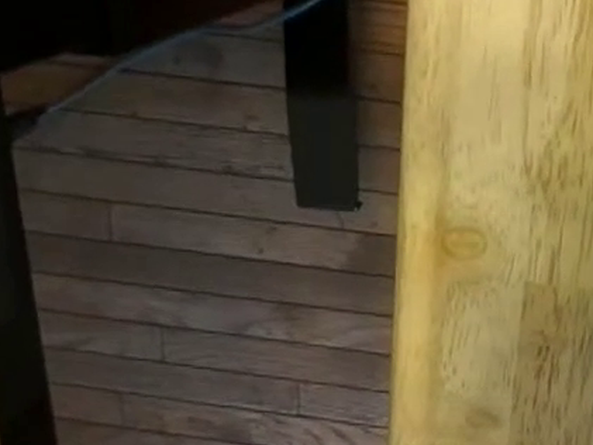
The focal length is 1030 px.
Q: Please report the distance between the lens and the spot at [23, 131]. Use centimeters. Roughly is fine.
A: Depth: 141 cm.
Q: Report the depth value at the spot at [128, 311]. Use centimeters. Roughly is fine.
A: Around 148 cm.
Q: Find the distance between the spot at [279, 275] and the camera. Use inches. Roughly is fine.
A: Around 55 in.
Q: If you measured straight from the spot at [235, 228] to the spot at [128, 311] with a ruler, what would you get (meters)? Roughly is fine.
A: The distance is about 0.21 m.
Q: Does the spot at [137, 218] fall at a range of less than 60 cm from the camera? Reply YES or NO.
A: NO.
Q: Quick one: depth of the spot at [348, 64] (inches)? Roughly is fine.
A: Depth: 47 in.
